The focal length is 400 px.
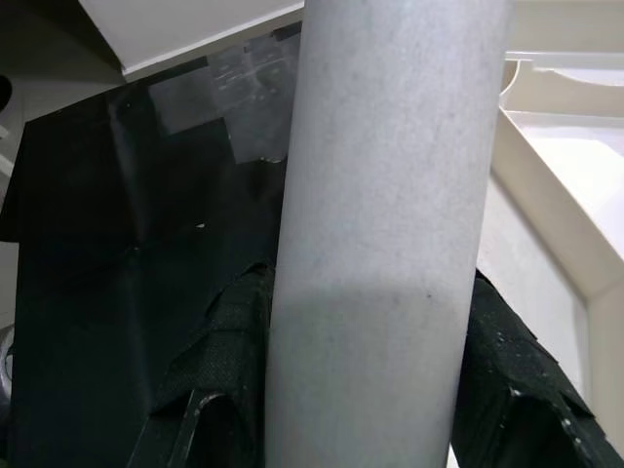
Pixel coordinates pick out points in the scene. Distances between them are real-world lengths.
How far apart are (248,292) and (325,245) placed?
0.025 m

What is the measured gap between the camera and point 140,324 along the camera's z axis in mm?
208

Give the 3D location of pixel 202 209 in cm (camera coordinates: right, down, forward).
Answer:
(-6.5, -1.3, 23.1)

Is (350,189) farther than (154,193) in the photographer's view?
No

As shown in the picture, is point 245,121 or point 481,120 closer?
point 481,120

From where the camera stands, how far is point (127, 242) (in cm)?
23.0

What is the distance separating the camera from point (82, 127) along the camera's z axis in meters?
0.280

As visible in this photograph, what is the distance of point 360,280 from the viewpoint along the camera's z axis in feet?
0.194

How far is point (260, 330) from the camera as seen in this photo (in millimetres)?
74

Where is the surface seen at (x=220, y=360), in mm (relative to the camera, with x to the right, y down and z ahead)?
(-15, 21, 63)

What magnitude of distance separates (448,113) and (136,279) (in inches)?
8.08

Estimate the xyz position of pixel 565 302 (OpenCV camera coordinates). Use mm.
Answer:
(121, 34, 188)

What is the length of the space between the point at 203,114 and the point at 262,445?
0.241 meters

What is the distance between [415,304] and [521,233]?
0.176 m

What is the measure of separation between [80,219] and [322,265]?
23.2 cm

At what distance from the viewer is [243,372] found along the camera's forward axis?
62mm

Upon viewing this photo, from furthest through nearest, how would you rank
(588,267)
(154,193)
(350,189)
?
(154,193)
(588,267)
(350,189)

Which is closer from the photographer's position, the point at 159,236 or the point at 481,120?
the point at 481,120

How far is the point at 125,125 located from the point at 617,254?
0.298 meters

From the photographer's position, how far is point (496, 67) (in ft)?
0.212

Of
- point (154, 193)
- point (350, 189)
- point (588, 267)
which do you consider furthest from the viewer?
point (154, 193)

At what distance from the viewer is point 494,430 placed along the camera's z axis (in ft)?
0.198

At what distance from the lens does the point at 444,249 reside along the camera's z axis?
0.060m
